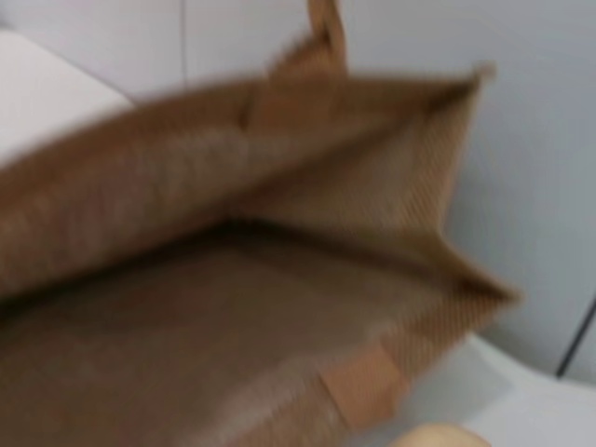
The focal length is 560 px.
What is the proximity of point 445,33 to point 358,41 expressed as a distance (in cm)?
7.0

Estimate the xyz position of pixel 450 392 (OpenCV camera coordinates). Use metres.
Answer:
(0.077, 0.089, 0.301)

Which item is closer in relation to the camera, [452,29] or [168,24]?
[452,29]

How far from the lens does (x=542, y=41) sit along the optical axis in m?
0.320

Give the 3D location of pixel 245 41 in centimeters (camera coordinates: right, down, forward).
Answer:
(-5.0, -15.7, 48.4)

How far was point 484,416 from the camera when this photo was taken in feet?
0.955

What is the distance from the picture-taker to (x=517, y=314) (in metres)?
0.382

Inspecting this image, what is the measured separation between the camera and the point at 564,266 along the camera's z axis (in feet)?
1.140

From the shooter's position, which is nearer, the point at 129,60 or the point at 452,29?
the point at 452,29

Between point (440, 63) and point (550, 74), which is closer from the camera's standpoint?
point (550, 74)

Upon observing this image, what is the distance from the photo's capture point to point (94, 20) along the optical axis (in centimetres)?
64.4

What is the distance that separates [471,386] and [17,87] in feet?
1.873

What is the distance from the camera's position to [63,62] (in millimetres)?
703

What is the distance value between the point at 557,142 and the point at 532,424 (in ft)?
0.517

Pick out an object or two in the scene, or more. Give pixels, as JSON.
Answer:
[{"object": "pastry", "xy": [438, 436]}]

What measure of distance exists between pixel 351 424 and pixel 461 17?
0.250 metres

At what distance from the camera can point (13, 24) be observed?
2.579ft

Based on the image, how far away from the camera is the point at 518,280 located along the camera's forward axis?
1.227 ft
